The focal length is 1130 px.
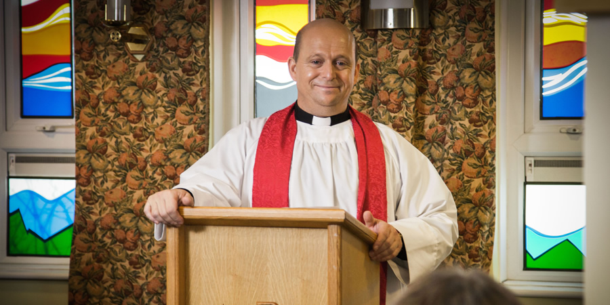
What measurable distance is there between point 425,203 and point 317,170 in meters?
0.44

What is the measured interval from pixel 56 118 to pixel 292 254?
4.38m

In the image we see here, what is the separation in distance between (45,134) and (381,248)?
12.9 ft

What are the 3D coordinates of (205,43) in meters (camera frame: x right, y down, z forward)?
(-0.57, -0.63, 6.49)

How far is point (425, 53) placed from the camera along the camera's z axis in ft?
20.5

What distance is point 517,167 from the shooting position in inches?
251

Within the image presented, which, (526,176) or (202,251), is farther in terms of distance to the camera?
(526,176)

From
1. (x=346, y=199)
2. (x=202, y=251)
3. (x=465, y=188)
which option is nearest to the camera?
(x=202, y=251)

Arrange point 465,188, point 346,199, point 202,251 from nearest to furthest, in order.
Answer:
point 202,251
point 346,199
point 465,188

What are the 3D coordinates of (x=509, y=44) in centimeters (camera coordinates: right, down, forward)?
(116, -61, 641)

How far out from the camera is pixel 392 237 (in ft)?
11.6

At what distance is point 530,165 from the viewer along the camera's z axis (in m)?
6.37

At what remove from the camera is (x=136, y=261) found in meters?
6.57

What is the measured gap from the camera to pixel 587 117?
1.62 m

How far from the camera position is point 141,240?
657cm

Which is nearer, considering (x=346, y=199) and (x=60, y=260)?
(x=346, y=199)

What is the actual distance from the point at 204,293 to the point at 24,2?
446 cm

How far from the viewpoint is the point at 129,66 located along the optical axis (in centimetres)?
660

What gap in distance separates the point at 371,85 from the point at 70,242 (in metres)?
2.16

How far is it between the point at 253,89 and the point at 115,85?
0.82 metres

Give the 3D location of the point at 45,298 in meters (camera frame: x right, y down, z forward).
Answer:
(-1.58, 0.89, 6.91)

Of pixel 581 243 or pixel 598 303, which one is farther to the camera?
pixel 581 243

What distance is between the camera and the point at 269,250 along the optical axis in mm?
2955
